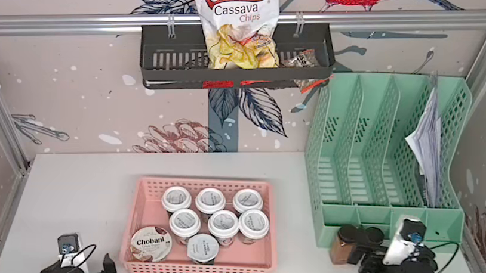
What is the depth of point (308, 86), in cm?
91.1
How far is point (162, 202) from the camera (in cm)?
104.8
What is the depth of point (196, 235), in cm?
99.5
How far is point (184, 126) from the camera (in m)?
1.211
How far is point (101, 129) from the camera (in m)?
1.212
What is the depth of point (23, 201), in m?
1.171
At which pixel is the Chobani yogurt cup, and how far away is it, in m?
(151, 244), 0.993 m
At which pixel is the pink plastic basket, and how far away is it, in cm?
(183, 229), 99.7 cm
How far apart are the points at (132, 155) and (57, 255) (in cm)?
55.7
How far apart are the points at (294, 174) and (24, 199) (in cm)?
73.9
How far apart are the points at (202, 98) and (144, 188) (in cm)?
28.6
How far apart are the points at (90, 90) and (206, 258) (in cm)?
53.5
